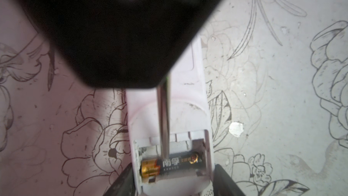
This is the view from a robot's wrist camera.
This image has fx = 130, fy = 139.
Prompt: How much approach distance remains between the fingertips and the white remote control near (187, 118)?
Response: 0.9 centimeters

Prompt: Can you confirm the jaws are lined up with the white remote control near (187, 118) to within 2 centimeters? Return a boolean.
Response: false

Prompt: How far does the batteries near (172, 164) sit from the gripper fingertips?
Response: 0.6 centimeters

